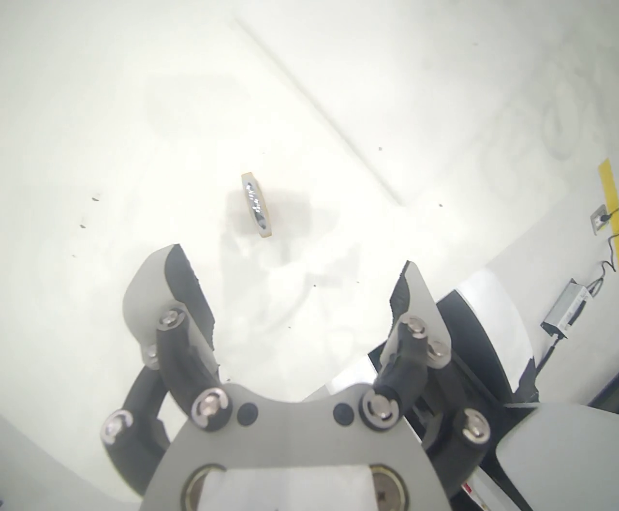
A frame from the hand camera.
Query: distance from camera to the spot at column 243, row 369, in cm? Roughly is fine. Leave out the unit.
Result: 22
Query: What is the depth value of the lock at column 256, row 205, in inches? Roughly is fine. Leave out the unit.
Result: 5
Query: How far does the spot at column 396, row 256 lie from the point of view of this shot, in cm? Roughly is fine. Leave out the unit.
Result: 22
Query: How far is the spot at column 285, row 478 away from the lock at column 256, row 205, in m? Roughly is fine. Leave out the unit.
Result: 0.12
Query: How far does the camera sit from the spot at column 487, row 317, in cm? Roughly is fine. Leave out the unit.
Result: 59
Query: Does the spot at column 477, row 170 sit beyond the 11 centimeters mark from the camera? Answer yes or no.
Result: Yes
